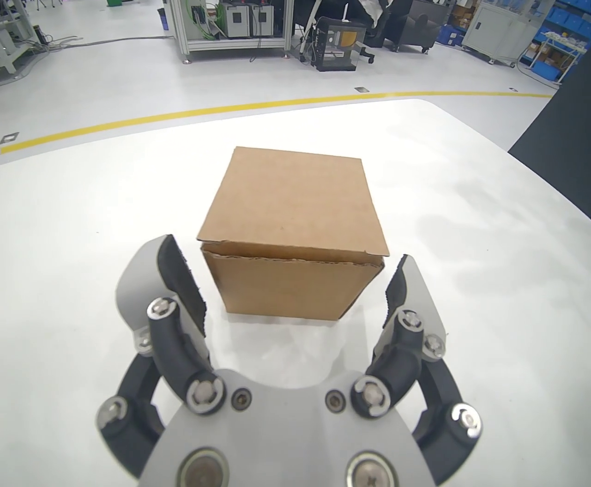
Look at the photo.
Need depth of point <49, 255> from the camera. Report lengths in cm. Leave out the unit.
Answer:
17.8
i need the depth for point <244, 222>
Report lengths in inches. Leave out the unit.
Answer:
4.0
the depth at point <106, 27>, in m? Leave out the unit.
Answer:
2.958
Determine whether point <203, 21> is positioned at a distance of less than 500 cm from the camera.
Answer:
yep
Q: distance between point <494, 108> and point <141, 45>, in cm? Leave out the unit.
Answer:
420.7
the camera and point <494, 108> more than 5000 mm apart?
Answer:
nope
